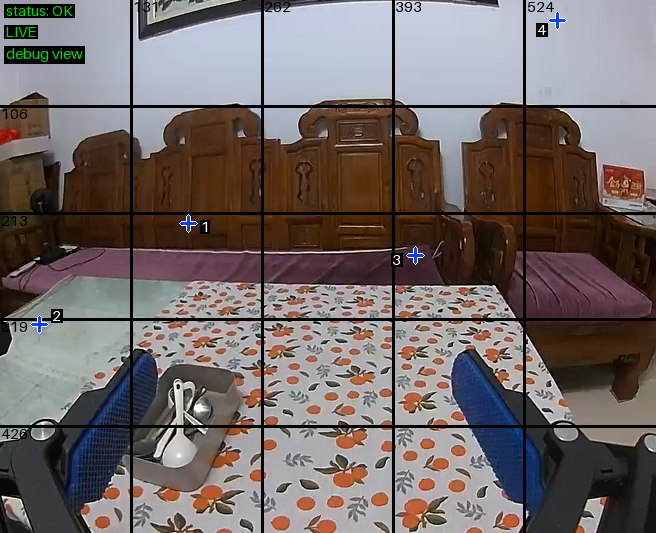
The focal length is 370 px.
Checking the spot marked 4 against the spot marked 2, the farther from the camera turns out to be the spot marked 4.
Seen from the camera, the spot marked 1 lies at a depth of 5.5 feet.
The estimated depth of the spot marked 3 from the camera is 4.7 feet.
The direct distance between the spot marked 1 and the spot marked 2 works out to 3.3 feet.
